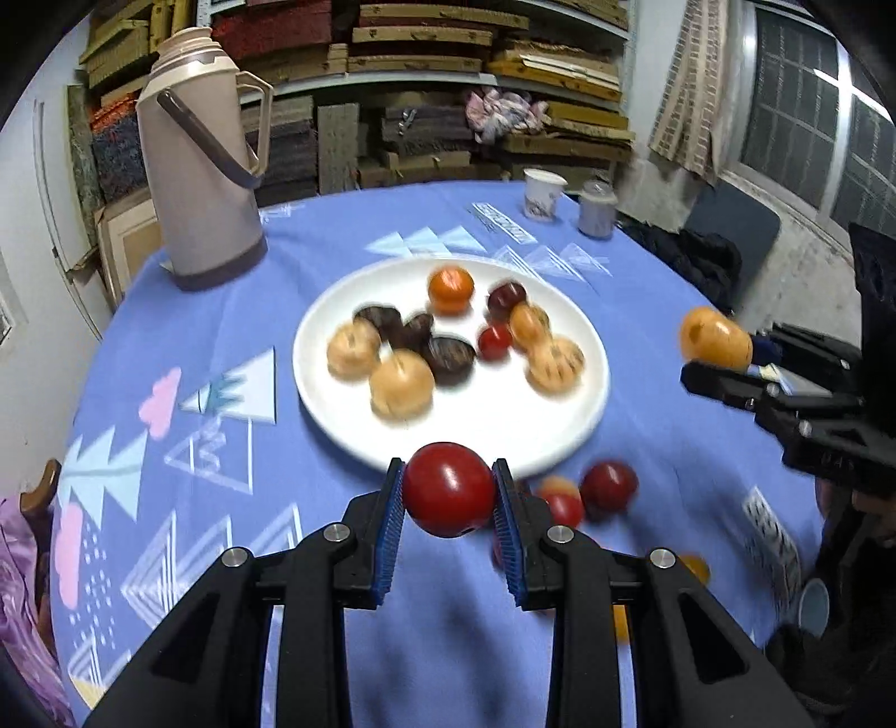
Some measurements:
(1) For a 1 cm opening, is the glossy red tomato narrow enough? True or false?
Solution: false
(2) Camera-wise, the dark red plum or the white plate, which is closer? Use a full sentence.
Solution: Checking the dark red plum against the white plate, the one with less depth is the dark red plum.
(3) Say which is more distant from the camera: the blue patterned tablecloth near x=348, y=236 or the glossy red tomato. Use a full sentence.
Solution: Between the blue patterned tablecloth and the glossy red tomato, the one lying at greater depth is the blue patterned tablecloth.
